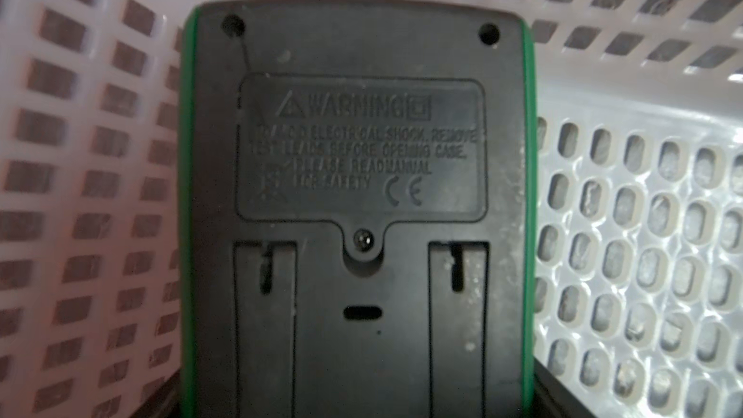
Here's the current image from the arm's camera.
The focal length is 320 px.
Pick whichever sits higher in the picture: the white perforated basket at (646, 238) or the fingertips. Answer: the white perforated basket at (646, 238)
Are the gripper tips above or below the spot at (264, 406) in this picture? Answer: above
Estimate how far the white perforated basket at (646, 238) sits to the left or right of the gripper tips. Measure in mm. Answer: right 108 mm
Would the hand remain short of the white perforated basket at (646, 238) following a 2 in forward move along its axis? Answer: no
